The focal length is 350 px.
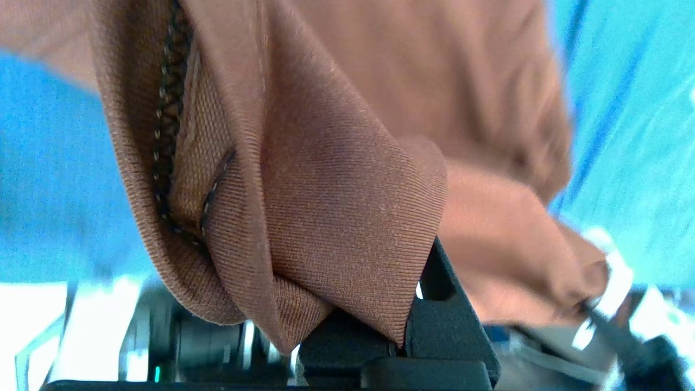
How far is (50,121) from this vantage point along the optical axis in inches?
7.73

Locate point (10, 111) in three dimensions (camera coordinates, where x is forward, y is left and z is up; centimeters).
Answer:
(18.7, 18.1, 4.8)

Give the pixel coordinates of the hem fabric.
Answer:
(336, 227)

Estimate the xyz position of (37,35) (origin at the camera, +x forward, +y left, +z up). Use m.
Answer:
(0.182, 0.162, 0.087)

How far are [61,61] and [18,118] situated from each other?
3.9 cm

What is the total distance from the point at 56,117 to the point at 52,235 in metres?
0.073

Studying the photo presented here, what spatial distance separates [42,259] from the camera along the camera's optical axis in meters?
0.218

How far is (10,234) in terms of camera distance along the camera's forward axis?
0.205 m

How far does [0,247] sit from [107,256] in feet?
0.172

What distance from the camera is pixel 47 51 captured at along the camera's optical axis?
18.6 centimetres

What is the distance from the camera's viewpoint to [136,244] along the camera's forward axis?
24.0 centimetres

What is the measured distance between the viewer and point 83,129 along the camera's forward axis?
0.671ft

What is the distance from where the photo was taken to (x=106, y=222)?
0.227 m

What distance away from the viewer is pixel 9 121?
0.188m
